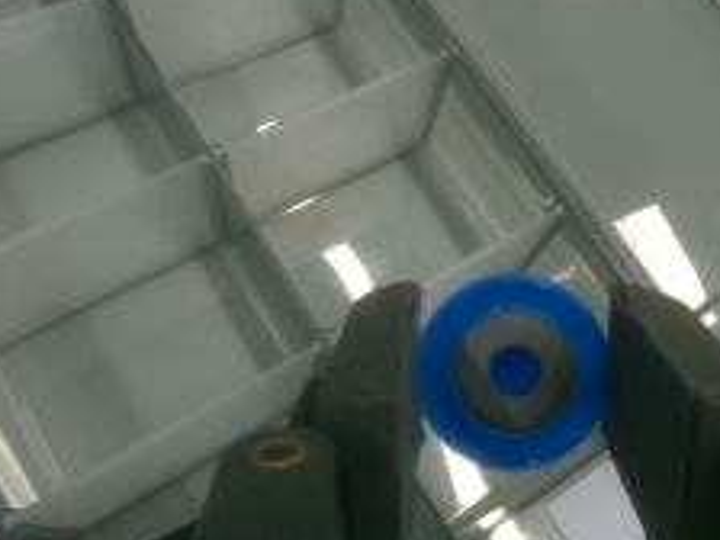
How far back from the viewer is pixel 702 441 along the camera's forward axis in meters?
0.065

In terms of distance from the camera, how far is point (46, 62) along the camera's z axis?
0.175 m

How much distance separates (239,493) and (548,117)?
180 mm

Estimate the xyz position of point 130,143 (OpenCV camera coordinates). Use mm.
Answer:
(-61, -34, 199)

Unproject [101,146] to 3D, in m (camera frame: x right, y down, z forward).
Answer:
(-0.068, -0.033, 0.199)

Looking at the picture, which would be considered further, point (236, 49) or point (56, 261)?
point (236, 49)

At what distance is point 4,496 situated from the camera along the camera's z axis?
6.45 inches

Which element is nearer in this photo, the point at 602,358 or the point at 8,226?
the point at 602,358

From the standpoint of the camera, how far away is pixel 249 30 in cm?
20.2

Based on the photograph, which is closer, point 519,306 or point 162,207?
point 519,306

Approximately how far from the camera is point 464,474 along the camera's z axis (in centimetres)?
17.0

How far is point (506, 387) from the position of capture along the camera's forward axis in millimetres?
87

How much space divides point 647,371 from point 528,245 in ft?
0.294

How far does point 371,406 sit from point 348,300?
0.390 feet

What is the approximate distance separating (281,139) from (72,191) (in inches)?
2.58

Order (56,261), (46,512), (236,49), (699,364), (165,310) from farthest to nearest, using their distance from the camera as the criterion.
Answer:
1. (236,49)
2. (165,310)
3. (56,261)
4. (46,512)
5. (699,364)

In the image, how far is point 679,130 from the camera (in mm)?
217

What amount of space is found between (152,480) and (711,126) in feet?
0.639

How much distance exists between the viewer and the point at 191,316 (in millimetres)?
183

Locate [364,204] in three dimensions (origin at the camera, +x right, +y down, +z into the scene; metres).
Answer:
(0.002, -0.018, 0.199)

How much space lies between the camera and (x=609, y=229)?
0.201m

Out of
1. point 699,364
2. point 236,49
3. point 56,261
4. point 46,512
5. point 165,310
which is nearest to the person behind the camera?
point 699,364
